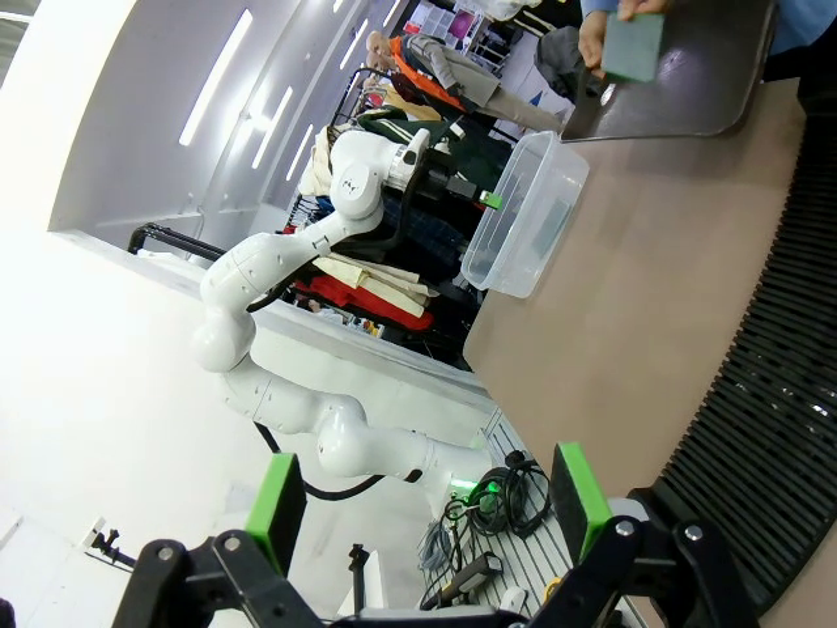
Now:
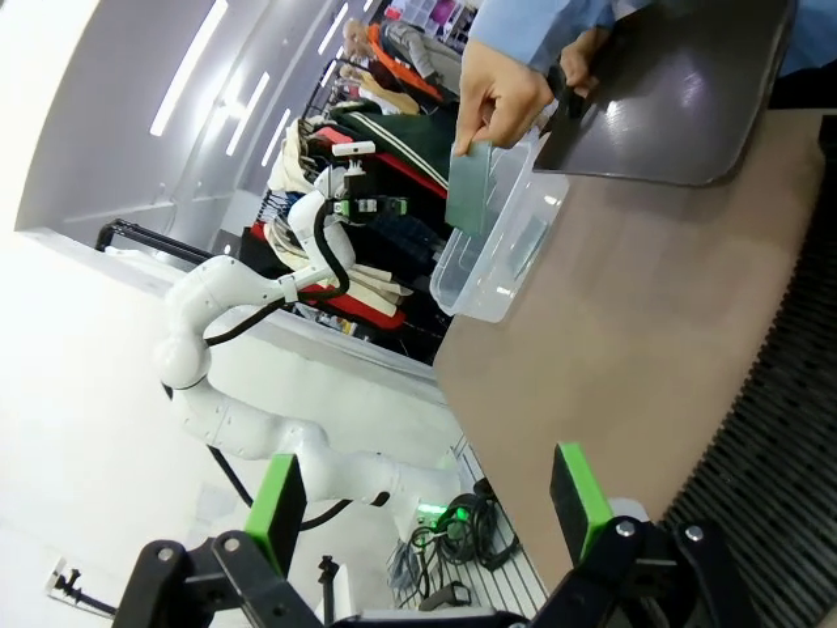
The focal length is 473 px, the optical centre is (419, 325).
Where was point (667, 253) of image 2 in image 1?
[678, 214]
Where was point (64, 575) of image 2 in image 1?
[103, 533]
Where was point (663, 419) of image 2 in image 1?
[682, 353]
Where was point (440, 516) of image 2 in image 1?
[472, 490]
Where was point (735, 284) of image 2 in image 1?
[738, 230]
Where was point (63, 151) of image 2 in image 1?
[96, 156]
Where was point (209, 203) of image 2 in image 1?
[235, 215]
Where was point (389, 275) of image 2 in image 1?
[416, 276]
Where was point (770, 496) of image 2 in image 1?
[782, 394]
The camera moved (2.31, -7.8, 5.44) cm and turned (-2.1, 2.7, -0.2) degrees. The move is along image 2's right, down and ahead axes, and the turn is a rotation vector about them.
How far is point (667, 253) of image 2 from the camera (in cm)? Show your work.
Match in image 1: (678, 214)
Lens distortion: too large to triangulate
Estimated depth: about 49.5 cm
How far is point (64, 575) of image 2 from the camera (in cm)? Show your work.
Match in image 1: (103, 533)
Lens distortion: too large to triangulate
Estimated depth: about 49.6 cm
